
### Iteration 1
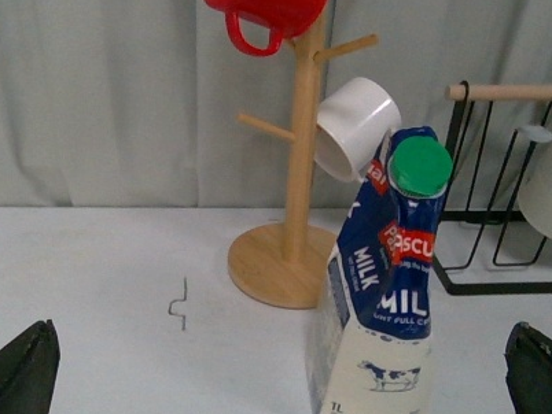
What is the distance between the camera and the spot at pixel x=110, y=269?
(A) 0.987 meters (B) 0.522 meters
(B)

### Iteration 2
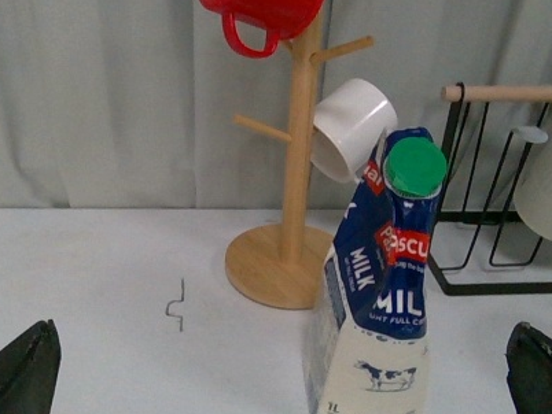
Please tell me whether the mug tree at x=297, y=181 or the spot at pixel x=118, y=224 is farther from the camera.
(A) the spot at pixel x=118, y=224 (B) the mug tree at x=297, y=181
(A)
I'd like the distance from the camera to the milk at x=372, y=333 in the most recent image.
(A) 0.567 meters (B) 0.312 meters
(B)
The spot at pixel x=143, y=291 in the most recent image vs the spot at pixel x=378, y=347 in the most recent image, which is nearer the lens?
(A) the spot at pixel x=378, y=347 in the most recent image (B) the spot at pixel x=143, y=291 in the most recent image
(A)
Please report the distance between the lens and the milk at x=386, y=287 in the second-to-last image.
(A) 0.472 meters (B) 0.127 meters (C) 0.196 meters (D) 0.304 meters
(D)
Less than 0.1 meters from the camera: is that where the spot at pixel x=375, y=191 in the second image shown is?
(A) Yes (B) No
(B)
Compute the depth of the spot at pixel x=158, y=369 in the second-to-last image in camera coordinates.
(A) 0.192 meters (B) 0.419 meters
(B)
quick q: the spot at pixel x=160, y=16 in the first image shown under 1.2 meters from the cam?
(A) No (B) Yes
(B)
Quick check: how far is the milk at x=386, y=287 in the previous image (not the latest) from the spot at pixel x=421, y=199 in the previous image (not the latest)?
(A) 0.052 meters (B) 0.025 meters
(A)
